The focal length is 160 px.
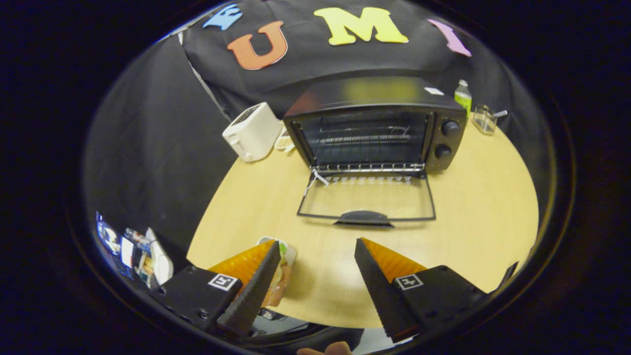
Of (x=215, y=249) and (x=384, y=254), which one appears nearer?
(x=384, y=254)

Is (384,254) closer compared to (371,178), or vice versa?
(384,254)

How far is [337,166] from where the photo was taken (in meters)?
0.352

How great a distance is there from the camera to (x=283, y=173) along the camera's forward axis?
454 mm

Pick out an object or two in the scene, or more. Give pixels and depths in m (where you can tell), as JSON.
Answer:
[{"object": "food", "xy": [283, 268]}, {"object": "green bottle", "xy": [462, 96]}, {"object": "small clear container", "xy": [484, 120]}, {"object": "toaster oven", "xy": [374, 126], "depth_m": 0.393}, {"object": "wooden bench", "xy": [473, 217]}, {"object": "wire rack", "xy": [367, 167]}]

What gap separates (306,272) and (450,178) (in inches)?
16.06

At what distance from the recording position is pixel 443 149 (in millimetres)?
236

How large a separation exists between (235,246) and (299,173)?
289mm

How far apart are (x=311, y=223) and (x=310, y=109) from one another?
26.1cm

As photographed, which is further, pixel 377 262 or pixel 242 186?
pixel 242 186

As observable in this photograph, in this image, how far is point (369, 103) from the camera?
8.39 inches

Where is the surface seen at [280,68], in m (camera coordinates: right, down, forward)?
(-0.177, -0.569, 0.517)

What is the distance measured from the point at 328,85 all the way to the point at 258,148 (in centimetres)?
30.6

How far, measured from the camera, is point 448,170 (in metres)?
0.308

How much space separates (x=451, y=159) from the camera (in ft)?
0.809

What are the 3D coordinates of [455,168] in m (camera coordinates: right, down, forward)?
(0.357, -0.034, 0.300)

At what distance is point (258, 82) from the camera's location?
57.4 centimetres

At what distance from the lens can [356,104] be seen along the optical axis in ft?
0.718
